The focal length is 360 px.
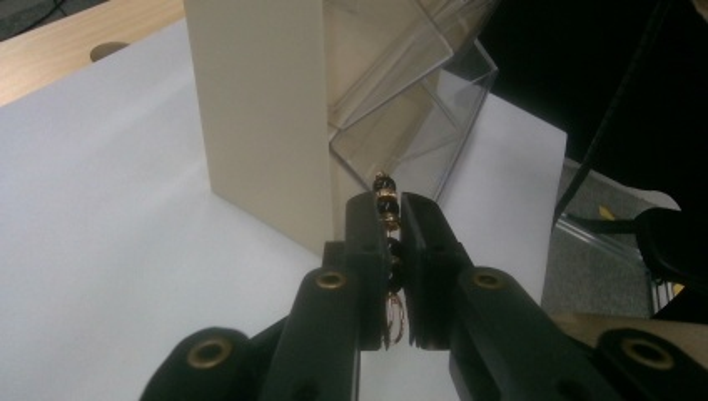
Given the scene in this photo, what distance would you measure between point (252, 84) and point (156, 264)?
16.1 cm

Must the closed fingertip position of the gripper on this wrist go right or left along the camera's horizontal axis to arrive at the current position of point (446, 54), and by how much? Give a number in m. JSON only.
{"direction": "right", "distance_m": 0.030}

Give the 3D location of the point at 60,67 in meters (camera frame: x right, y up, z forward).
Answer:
(-0.310, 0.141, 0.380)

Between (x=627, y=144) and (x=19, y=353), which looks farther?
(x=627, y=144)

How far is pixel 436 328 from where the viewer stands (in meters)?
0.079

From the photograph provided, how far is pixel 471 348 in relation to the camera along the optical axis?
2.62 inches

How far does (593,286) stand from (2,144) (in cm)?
154.2

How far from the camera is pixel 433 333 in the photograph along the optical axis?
0.079m

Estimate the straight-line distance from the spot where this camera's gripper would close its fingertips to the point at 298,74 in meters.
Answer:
0.106

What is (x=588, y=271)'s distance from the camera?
4.283ft

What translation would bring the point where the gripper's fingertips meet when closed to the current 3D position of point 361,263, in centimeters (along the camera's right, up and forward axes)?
(-0.8, -0.6, -3.7)

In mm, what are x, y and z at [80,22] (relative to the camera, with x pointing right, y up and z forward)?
(-323, 211, 425)

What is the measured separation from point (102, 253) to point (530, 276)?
0.366 metres

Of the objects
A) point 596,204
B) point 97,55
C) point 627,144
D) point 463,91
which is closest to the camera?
point 463,91

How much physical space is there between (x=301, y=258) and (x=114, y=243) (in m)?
0.141

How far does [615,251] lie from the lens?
1396mm

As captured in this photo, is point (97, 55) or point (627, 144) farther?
point (627, 144)

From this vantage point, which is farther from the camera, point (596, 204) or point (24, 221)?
point (596, 204)

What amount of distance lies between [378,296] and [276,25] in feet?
0.468

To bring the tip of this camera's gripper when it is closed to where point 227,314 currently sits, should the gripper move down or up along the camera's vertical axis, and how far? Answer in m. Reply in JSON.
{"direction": "down", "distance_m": 0.075}

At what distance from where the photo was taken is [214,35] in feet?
0.620

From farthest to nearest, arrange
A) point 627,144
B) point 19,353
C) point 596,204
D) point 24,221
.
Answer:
point 596,204, point 627,144, point 24,221, point 19,353

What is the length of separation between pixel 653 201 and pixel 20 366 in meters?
2.082

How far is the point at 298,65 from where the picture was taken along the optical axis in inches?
7.03

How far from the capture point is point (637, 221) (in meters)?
0.426

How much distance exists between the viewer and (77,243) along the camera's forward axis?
0.266m

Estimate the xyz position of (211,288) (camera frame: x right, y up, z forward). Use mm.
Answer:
(-107, -65, 271)
